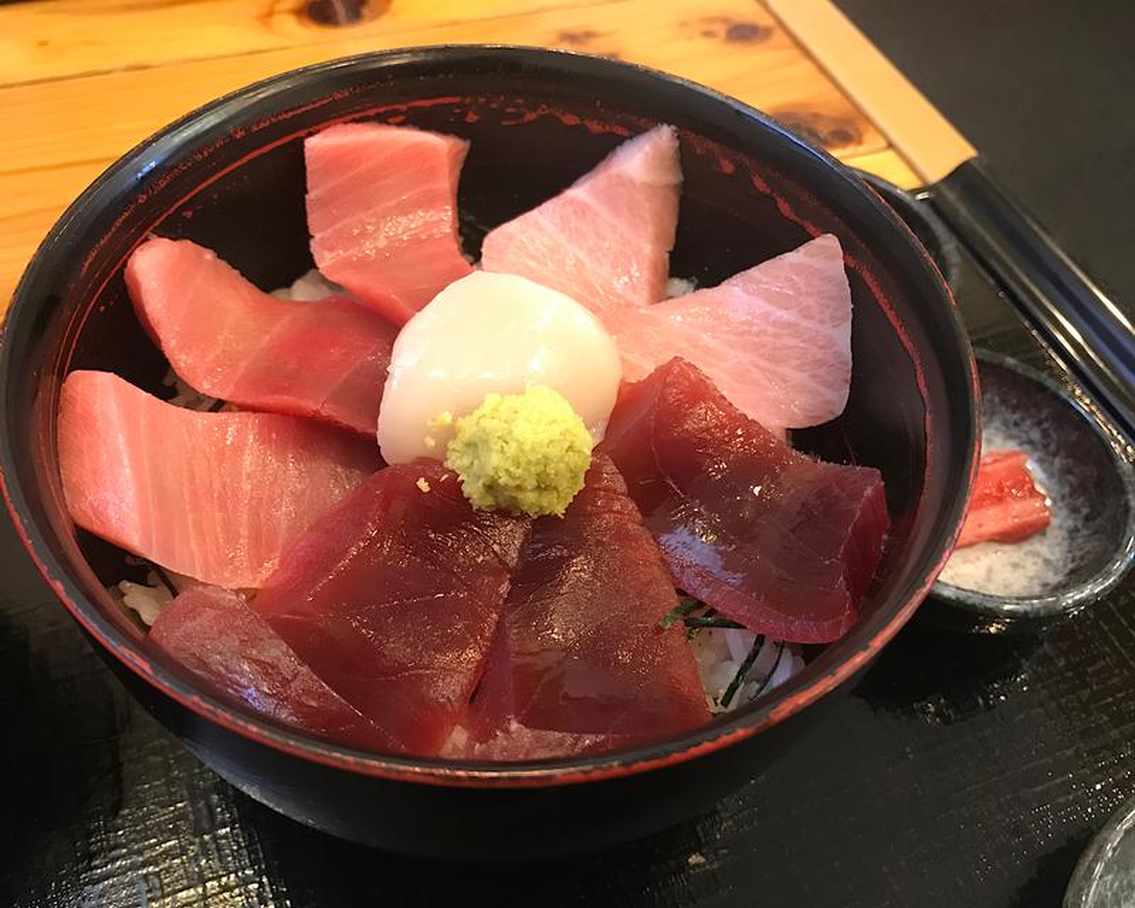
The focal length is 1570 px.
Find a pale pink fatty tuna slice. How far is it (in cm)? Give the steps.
Pixel: (197, 477)
Edges: (61, 454), (345, 494)
Size in the image = √((345 − 61)² + (494 − 454)²) = 287 px
Physical size ≈ 4.6 cm
Distance from the camera = focal length × physical size / size in the image = 1570 × 4.6 / 287 = 25.2 cm
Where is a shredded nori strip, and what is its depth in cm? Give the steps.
Pixel: (744, 671)
Edges: (721, 705), (763, 637)
Size in the image = √((763 − 721)² + (705 − 637)²) = 80 px
Physical size ≈ 1.3 cm
Distance from the camera = focal length × physical size / size in the image = 1570 × 1.3 / 80 = 25.5 cm
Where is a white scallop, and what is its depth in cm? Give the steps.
Pixel: (493, 359)
Edges: (385, 390), (603, 328)
Size in the image = √((603 − 385)² + (390 − 328)²) = 227 px
Physical size ≈ 3.7 cm
Distance from the camera = focal length × physical size / size in the image = 1570 × 3.7 / 227 = 25.6 cm
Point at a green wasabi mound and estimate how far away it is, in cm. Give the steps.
Pixel: (521, 453)
Edges: (446, 461), (590, 444)
Size in the image = √((590 − 446)² + (461 − 444)²) = 145 px
Physical size ≈ 2.2 cm
Distance from the camera = focal length × physical size / size in the image = 1570 × 2.2 / 145 = 23.8 cm
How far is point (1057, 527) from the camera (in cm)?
32.0
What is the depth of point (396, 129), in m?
0.291
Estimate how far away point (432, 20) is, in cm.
38.1
